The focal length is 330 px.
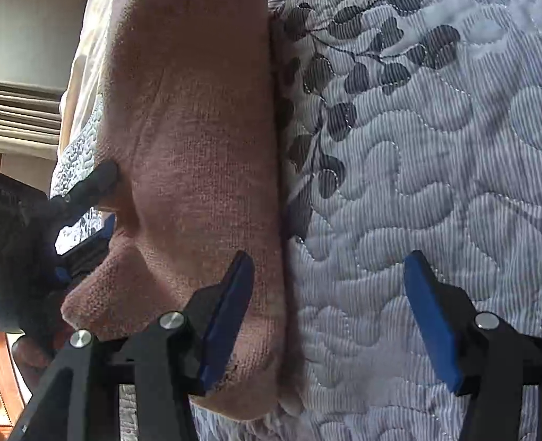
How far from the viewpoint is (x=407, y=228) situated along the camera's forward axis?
0.117 meters

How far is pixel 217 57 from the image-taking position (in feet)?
0.553

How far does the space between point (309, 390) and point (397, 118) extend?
144 mm

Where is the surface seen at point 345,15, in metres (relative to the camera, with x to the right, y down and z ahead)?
(0.037, -0.111, 0.148)

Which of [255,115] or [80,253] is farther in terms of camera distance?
[80,253]

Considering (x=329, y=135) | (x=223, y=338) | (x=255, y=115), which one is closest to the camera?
(x=223, y=338)

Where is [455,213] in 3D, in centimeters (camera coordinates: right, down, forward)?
(6.4, -0.1, 10.2)

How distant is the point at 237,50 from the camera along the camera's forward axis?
0.559 feet

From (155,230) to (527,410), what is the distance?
20.6cm

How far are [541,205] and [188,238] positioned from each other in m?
0.164

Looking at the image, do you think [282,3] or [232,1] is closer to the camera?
[232,1]

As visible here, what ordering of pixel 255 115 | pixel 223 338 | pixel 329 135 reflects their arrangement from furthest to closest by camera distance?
pixel 255 115 > pixel 329 135 > pixel 223 338

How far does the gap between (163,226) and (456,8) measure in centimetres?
18.7

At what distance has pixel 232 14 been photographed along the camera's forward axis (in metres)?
0.165

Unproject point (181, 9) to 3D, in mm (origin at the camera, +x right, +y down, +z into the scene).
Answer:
(-57, -118, 155)

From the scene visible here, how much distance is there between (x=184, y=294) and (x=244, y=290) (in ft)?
0.247

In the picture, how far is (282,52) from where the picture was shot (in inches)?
7.32

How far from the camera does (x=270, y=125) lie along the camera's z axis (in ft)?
0.594

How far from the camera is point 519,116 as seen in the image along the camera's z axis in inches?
3.19

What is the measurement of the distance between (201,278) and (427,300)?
121 millimetres

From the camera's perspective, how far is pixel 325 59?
0.517ft

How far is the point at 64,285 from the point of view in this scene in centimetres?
23.4

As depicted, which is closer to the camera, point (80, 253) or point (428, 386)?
point (428, 386)
